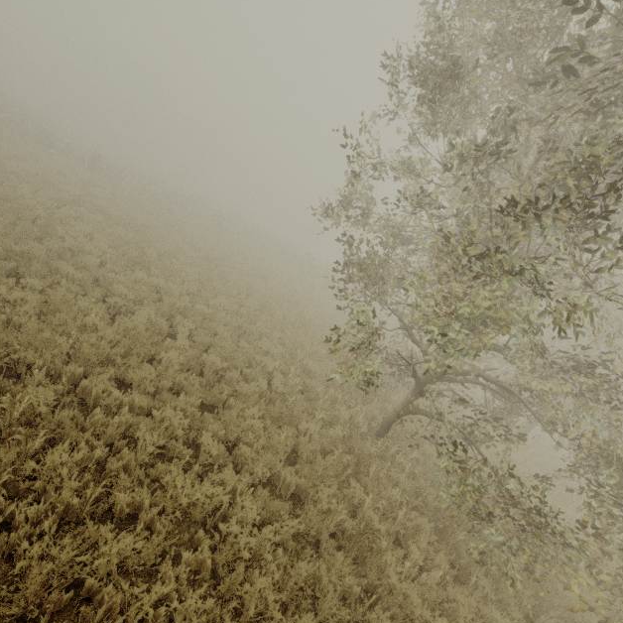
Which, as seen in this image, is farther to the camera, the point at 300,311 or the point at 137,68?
the point at 137,68

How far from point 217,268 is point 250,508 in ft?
44.9

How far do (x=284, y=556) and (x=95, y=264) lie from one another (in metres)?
9.50

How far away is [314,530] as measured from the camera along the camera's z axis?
505 centimetres

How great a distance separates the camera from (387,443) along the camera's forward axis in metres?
8.31

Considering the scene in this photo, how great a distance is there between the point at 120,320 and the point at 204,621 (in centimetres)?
663

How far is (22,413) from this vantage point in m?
4.35

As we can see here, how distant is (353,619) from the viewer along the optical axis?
4249 mm

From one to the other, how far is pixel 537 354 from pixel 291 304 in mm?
13695

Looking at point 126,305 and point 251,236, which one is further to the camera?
point 251,236

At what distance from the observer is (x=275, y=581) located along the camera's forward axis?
13.1 ft

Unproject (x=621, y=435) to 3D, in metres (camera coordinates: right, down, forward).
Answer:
(5.46, 2.18, 5.58)

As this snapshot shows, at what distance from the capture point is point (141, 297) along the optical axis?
9584 mm

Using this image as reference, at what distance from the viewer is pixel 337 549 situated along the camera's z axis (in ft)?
17.7

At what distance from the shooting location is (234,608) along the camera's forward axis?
3918mm

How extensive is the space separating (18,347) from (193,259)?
11.3m

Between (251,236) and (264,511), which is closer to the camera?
(264,511)

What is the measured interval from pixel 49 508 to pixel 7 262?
6.84 metres

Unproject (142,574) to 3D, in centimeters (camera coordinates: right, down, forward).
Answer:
(-200, 311, 377)

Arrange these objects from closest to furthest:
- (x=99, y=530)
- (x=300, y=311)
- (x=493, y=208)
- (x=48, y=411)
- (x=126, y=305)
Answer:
1. (x=99, y=530)
2. (x=48, y=411)
3. (x=493, y=208)
4. (x=126, y=305)
5. (x=300, y=311)

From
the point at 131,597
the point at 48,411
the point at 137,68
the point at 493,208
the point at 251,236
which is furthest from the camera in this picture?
the point at 137,68

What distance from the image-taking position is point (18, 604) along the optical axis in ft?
9.67

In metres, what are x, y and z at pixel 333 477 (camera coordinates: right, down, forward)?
(0.46, 3.44, 6.58)
